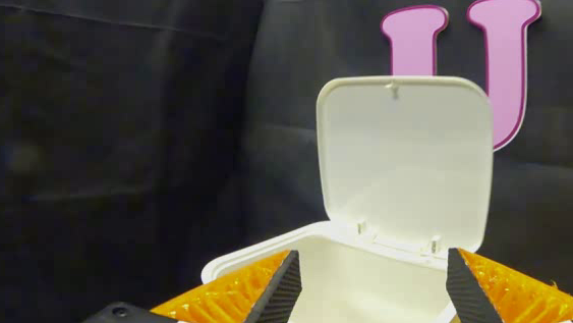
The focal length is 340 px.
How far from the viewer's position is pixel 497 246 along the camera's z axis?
0.46 m

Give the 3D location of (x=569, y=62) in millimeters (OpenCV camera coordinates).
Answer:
(377, -152, 318)

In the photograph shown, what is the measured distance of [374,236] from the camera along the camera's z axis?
344 mm

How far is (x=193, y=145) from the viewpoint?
0.82 m

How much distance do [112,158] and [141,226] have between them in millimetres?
193

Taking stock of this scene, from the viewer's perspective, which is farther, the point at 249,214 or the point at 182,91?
the point at 249,214

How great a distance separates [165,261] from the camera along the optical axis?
0.79 m

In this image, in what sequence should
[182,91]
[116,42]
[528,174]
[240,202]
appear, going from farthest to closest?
[240,202] > [182,91] > [116,42] > [528,174]

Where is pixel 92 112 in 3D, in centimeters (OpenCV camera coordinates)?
(-45.3, -10.9, 66.1)

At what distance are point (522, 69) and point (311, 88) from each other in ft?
1.51

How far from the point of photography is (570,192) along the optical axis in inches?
13.58

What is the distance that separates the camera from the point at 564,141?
0.34 meters

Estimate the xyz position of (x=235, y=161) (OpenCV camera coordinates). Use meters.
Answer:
(-0.139, 0.000, 0.905)

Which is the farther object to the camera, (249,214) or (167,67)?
(249,214)

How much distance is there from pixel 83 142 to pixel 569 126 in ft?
2.98

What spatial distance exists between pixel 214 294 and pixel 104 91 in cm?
71.8

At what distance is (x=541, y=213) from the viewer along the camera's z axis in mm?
385

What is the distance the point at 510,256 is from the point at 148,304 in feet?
2.77

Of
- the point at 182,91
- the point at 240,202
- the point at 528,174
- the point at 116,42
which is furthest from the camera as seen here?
the point at 240,202

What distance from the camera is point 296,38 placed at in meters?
0.78

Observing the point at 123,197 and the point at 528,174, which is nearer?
the point at 528,174

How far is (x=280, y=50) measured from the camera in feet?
2.73

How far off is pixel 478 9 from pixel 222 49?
630 millimetres
